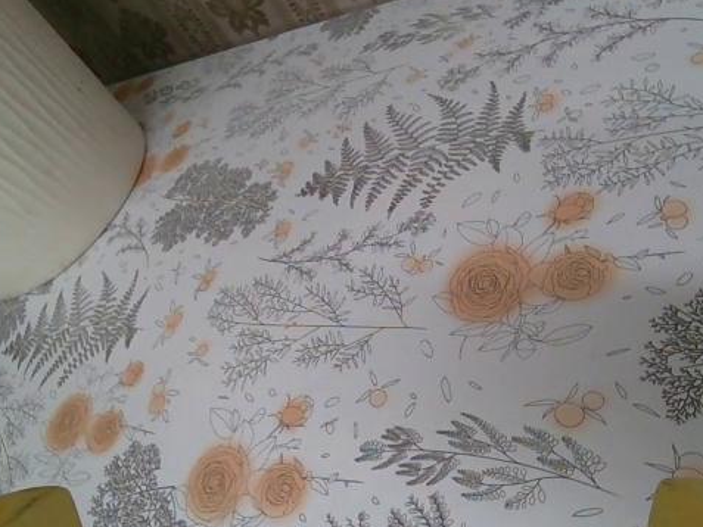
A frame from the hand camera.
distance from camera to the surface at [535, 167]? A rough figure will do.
around 310 mm
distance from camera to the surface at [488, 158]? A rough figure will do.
around 331 mm
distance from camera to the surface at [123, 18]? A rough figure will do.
around 644 mm
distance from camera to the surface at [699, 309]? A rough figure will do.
around 228 mm
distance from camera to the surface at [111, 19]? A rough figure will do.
around 652 mm
